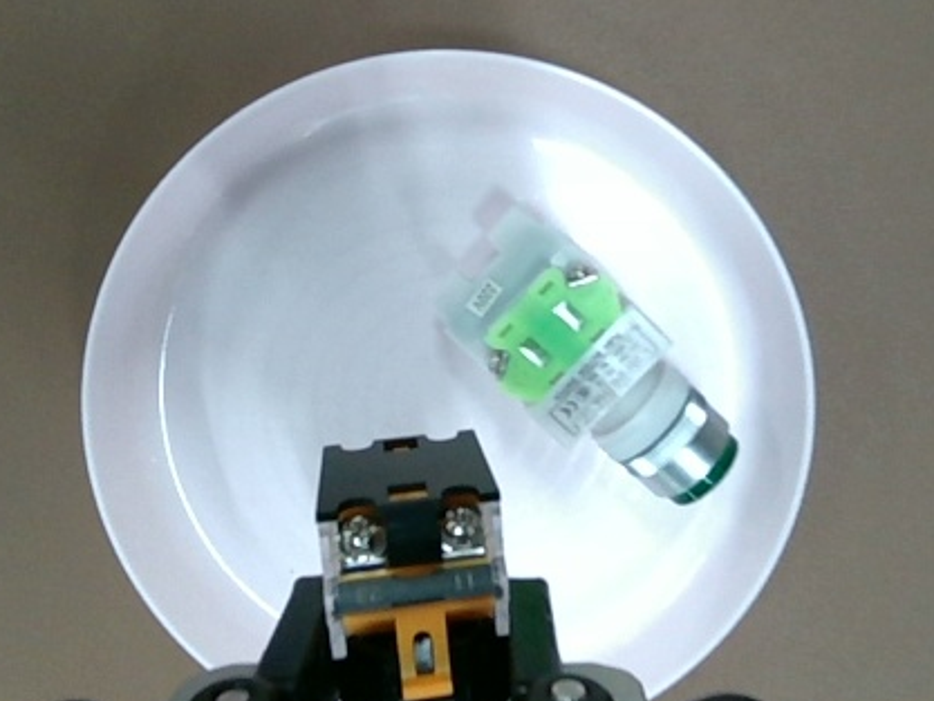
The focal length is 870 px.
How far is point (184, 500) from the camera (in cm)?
23.3
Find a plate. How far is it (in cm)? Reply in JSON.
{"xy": [265, 332], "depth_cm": 22.8}
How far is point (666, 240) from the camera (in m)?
0.221
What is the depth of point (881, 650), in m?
0.249
